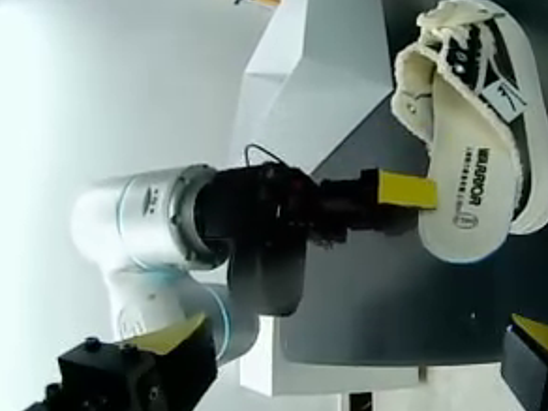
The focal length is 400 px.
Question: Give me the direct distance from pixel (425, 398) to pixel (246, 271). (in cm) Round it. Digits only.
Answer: 133

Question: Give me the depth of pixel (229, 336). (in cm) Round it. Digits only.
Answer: 38

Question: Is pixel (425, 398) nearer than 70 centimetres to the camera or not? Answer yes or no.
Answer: no

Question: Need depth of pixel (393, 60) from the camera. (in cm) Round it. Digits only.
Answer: 53

